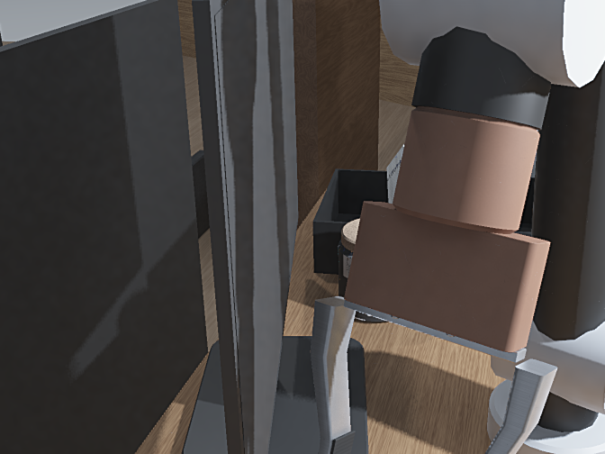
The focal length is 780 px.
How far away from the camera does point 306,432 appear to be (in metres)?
0.725

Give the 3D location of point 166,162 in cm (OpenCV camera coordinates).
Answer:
(-23.6, -11.2, 134.8)

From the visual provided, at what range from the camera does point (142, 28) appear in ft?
4.013

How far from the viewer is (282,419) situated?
74.4 cm

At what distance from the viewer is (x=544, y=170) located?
0.590m

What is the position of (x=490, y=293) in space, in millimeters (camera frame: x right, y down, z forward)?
(97, 34, 402)

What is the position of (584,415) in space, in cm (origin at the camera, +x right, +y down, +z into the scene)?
(24.6, 16.4, 67.4)

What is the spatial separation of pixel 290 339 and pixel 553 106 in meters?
0.425

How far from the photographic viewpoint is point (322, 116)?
7.459 feet

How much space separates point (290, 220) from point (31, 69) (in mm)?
390

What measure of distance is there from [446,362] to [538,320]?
20.8 centimetres

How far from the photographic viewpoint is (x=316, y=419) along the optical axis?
0.742 m

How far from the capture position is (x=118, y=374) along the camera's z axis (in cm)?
125.8

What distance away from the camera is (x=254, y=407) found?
504 mm

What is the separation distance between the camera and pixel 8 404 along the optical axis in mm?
988
